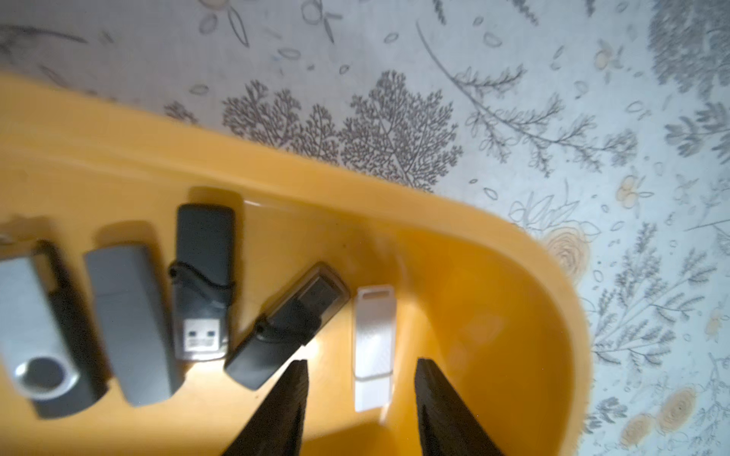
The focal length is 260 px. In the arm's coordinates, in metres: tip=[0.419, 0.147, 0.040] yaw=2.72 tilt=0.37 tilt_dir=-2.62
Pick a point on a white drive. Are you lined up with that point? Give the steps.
White drive: pixel (373, 343)
Going straight down, the gripper lands at: (355, 349)
Offset right in the image ≈ 0.008 m
Offset up in the image ≈ 0.002 m
Image right, in the arm's axes = (cos(yaw), sin(yaw)) = (cos(2.72), sin(2.72)) = (-0.912, 0.409)
Image up, in the arm's axes = (-sin(yaw), cos(yaw)) = (-0.409, -0.912)
Move = offset right * image right + offset up * image up = 0.008 * (-0.912, 0.409) + 0.002 * (-0.409, -0.912) = (-0.008, 0.001) m
Target = tip + move = (0.419, 0.147) + (-0.008, 0.001) = (0.411, 0.148) m
Length of the move = sqrt((-0.008)^2 + 0.001^2) = 0.008 m
Lined up (within 0.02 m)? 0.008 < 0.02, so yes
